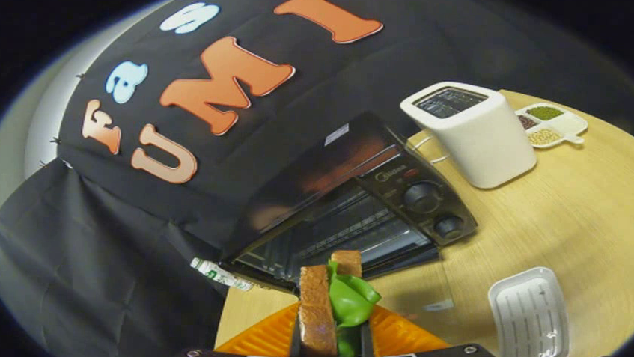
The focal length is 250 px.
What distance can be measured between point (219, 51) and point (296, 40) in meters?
0.212

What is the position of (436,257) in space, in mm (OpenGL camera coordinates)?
(151, -108, -266)

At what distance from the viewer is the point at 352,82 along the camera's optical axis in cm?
62.1

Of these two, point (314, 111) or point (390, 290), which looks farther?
point (314, 111)

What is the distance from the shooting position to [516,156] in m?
0.248

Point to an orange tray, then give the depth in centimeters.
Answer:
(265, 334), 8.7 centimeters

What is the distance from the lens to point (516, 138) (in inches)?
9.34

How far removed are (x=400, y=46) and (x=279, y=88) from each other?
35.4 centimetres

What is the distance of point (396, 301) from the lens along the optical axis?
0.283m

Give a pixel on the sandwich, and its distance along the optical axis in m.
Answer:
(328, 308), 0.103 m

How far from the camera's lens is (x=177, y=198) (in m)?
0.935

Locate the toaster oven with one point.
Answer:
(362, 203)

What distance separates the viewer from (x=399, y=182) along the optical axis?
0.214 metres

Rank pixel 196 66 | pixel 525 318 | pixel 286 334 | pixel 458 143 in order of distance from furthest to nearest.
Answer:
pixel 196 66
pixel 458 143
pixel 525 318
pixel 286 334

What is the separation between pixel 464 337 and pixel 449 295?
6.8cm

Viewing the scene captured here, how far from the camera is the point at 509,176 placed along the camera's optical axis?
0.863 feet

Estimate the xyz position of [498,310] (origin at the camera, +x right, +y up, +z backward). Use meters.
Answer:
(0.196, -0.152, -0.170)

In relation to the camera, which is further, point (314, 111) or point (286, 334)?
point (314, 111)

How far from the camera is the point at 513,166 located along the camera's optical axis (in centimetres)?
25.5

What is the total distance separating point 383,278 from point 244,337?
292 mm
